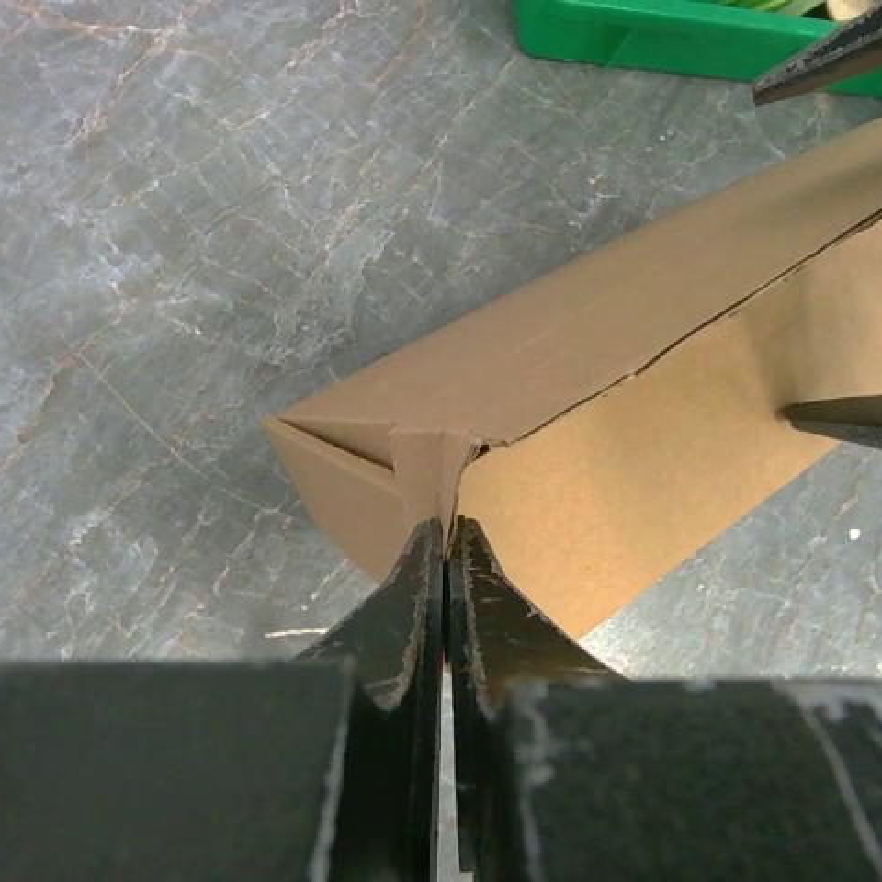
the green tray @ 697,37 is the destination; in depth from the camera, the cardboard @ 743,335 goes farther
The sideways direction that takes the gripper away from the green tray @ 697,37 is left.
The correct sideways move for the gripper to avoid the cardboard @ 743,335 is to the left.
